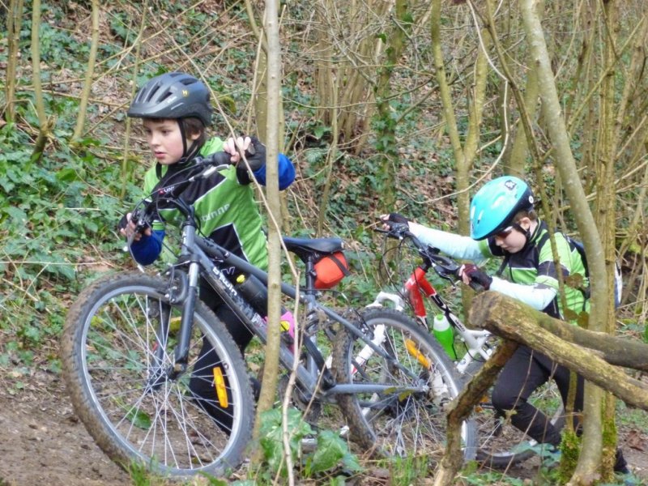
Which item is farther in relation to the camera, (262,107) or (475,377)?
(262,107)

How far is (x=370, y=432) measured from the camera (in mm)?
8751

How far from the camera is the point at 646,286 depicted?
1856cm

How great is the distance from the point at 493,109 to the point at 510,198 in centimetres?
1318

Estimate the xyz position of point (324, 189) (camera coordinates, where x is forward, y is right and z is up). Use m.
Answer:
(18.36, 0.00, 0.57)

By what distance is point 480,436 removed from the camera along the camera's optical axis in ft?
35.5

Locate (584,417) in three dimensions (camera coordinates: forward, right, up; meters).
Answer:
(7.46, 1.14, -0.76)

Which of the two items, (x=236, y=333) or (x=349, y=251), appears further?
(x=349, y=251)

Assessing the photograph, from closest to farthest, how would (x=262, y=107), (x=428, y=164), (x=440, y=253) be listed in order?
1. (x=440, y=253)
2. (x=262, y=107)
3. (x=428, y=164)

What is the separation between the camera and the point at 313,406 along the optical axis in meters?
8.55

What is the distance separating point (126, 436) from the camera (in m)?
6.93

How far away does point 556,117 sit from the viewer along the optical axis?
6.88 metres

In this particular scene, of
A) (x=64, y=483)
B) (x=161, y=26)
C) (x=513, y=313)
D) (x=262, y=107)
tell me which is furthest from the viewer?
(x=161, y=26)

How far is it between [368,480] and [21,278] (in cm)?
431

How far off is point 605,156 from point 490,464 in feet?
8.89

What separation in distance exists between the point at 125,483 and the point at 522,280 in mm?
3234

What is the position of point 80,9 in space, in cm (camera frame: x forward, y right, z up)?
(2111, -301, 289)

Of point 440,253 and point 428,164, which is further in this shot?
point 428,164

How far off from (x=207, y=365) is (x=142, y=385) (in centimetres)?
36

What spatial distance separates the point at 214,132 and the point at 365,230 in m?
1.99

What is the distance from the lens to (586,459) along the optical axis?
7.37 meters

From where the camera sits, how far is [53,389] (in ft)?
32.4

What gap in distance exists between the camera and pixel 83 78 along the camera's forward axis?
16.2 metres
